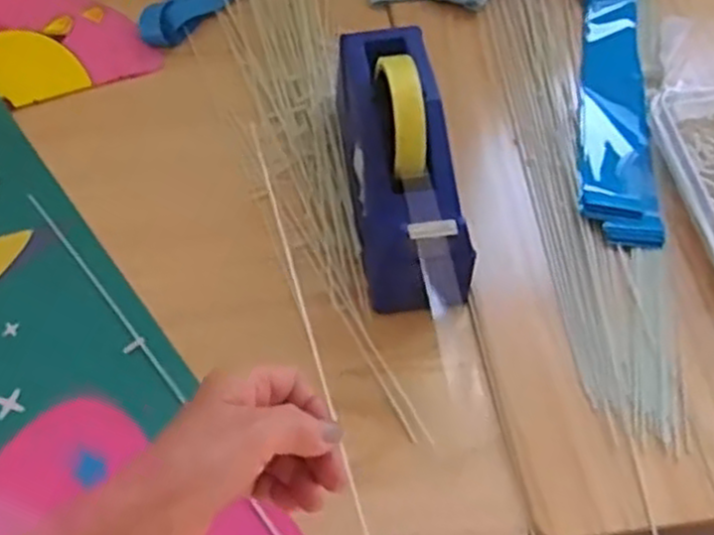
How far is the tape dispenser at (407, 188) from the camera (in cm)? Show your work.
Opposite edges: (379, 30), (435, 317)
Real size ≈ 21.5 cm
Apparent size = sqrt((435 - 379)^2 + (317 - 30)^2) = 292 px
Focal length ≈ 770 px
Distance = focal length * real size / apparent size = 770 * 21.5 / 292 = 56.7 cm
